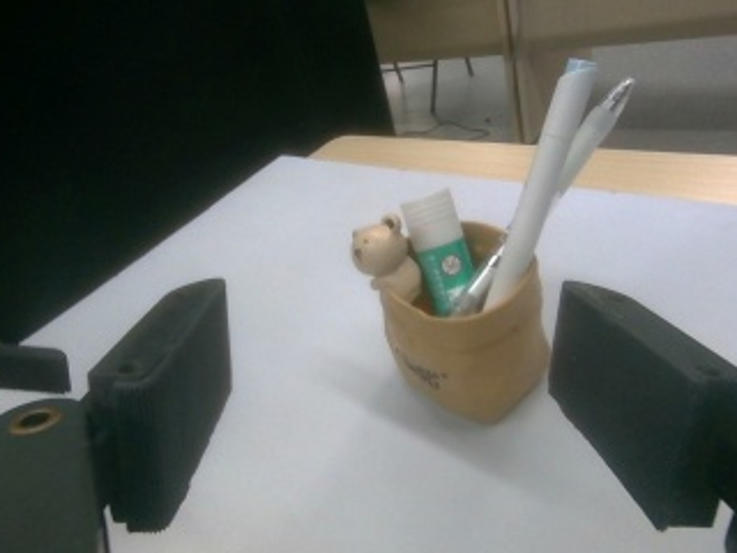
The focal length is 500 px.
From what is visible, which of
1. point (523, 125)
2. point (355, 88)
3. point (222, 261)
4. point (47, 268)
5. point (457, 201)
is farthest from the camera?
point (523, 125)

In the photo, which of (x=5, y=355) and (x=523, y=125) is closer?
(x=5, y=355)

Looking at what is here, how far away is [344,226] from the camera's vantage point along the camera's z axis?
0.452m

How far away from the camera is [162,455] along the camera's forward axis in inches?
2.66

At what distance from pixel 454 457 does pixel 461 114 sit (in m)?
2.063

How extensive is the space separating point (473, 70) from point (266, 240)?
231.1cm

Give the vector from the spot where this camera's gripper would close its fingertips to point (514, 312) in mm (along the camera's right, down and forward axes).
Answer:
(59, 9, 106)

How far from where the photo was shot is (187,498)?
0.272 meters

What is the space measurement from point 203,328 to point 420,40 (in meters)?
1.911

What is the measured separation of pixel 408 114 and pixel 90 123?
1520mm

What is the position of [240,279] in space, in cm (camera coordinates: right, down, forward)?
(-11.1, 0.3, 43.0)

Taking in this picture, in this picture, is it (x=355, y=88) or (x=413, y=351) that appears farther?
(x=355, y=88)

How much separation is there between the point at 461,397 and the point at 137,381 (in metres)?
0.202

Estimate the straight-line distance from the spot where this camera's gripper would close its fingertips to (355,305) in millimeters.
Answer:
249

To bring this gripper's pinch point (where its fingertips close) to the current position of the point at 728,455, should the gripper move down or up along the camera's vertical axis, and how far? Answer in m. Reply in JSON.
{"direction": "down", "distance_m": 0.017}

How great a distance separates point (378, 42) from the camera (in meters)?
1.889

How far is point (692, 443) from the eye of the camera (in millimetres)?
70

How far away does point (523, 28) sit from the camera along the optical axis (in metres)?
1.560

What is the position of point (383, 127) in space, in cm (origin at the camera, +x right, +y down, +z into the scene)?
(4.3, -43.5, 146.9)

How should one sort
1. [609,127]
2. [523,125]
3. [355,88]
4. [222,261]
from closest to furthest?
[609,127], [222,261], [355,88], [523,125]

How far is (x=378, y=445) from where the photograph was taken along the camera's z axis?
26.6 centimetres

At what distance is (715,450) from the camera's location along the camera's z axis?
0.070 meters

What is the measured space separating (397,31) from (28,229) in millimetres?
1382

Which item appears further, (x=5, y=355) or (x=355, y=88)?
(x=355, y=88)

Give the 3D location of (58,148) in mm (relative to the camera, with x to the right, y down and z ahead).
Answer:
(-663, -274, 1035)

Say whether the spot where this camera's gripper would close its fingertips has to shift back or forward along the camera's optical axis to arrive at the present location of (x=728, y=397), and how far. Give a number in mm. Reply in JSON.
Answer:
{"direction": "back", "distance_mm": 46}

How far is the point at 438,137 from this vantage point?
79.64 inches
